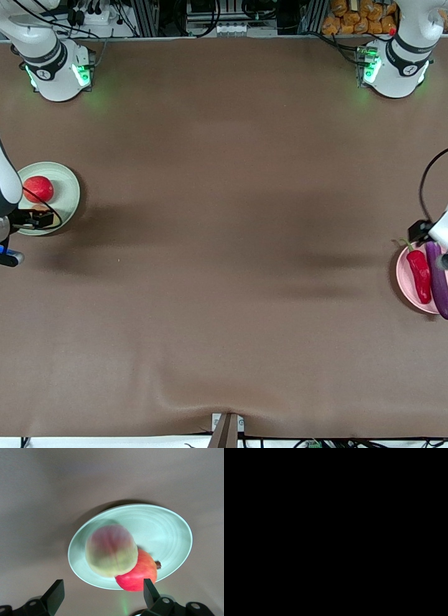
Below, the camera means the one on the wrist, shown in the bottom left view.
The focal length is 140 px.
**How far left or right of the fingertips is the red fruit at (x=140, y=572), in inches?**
2.2 inches right, approximately.

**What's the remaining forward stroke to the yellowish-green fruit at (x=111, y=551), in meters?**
0.027 meters more.

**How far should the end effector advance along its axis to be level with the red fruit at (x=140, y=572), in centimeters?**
Approx. 5.6 centimeters.

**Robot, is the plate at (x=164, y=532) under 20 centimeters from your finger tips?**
yes

